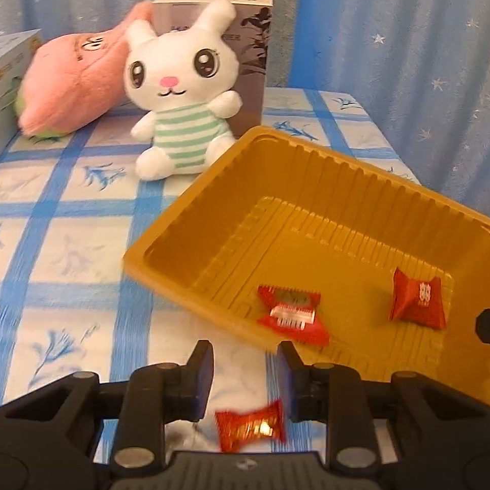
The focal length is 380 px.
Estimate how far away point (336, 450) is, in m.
0.063
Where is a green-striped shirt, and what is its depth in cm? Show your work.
Location: (189, 137)
Endpoints: (167, 153), (207, 105)
Apparent span = sqrt((207 - 167)**2 + (153 - 105)**2) = 62 px
Physical span ~ 6.4 cm
Depth = focal length * physical span / apparent span = 380 * 6.4 / 62 = 39.2 cm
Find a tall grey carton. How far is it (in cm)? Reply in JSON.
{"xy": [251, 42], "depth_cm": 38.1}
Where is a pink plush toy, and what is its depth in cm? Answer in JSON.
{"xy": [73, 83], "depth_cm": 39.7}
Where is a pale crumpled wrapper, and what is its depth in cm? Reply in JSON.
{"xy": [185, 436], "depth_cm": 22.0}
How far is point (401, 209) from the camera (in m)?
0.337
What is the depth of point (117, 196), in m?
0.386
